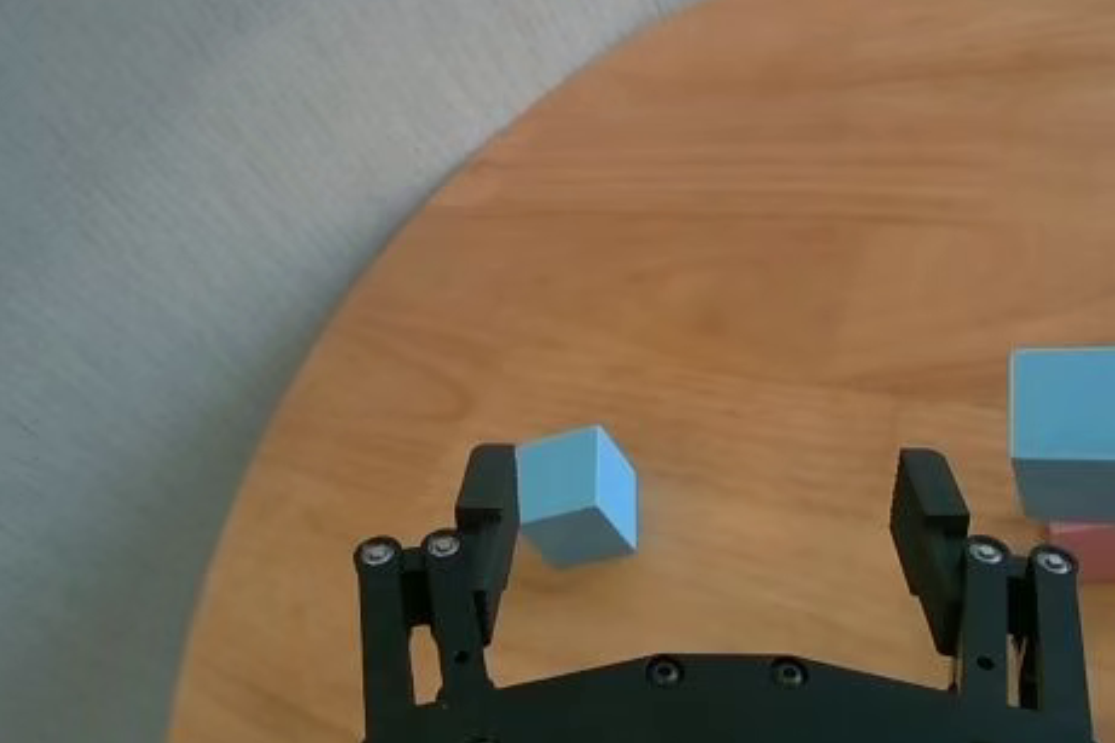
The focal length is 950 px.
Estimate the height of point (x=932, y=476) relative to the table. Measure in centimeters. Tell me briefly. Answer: Its height is 11.6 cm.
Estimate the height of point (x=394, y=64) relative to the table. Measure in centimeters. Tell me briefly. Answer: It's 6.6 cm up.
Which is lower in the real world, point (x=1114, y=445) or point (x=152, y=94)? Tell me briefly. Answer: It's point (x=1114, y=445).
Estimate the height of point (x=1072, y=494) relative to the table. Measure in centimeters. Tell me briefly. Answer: Its height is 4.5 cm.
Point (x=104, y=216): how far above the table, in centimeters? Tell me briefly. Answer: Its height is 9.0 cm.
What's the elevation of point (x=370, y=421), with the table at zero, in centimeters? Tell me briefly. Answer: It's 0.0 cm up.
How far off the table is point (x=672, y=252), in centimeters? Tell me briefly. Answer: Its height is 0.0 cm.
